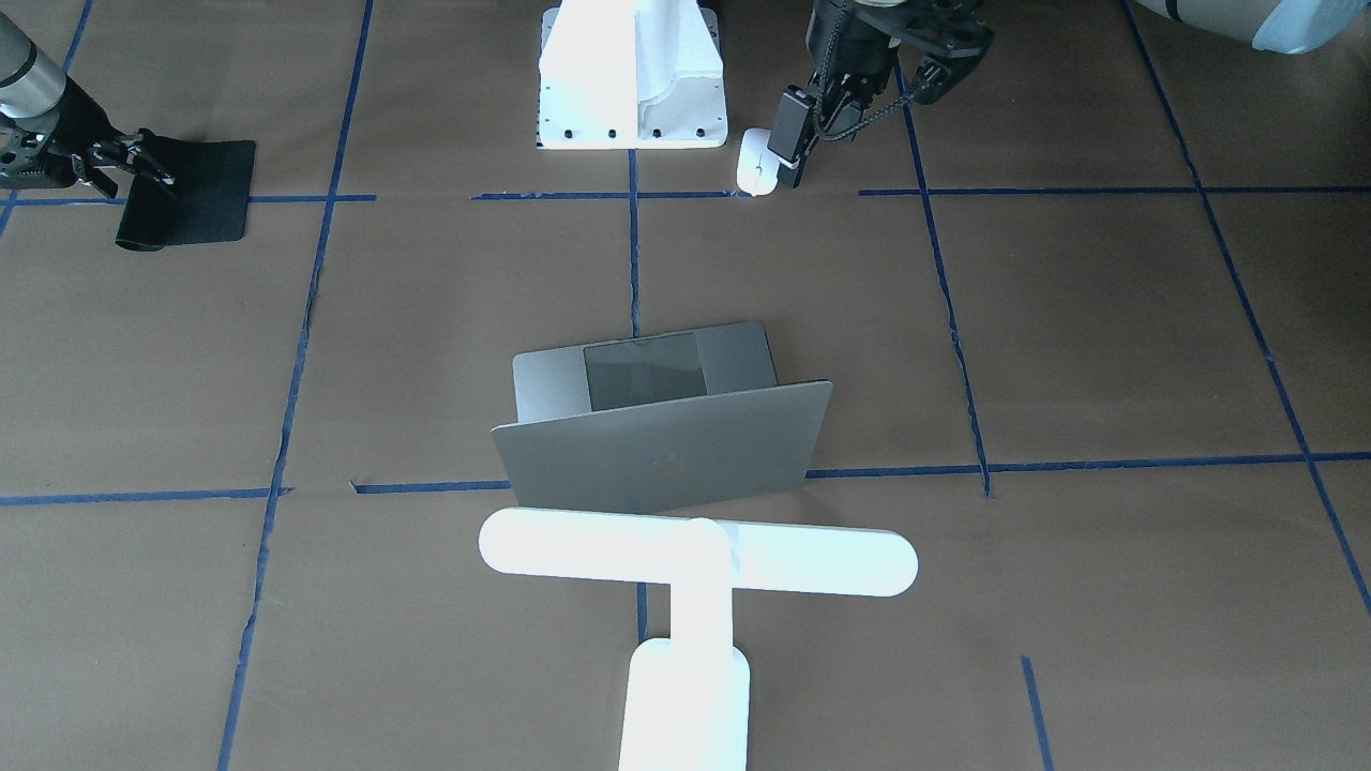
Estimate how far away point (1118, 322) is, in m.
0.95
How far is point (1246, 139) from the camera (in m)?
1.08
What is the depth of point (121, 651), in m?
0.74
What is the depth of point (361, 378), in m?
0.88
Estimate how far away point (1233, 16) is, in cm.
71.7
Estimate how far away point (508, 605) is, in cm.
77.6
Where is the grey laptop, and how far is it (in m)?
(687, 420), 0.665 m
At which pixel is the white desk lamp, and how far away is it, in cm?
(687, 698), 42.2 cm
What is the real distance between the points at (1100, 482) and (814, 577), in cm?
55.5
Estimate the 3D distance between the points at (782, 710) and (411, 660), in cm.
37.9
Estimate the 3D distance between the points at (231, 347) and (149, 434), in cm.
12.8
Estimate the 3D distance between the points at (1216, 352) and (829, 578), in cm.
76.6
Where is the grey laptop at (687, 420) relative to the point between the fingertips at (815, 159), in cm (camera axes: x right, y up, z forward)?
-12.1, -24.5, -3.3
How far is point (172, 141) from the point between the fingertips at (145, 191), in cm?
10.5
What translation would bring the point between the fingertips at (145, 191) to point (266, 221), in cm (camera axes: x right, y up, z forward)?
13.8, -3.2, 2.7
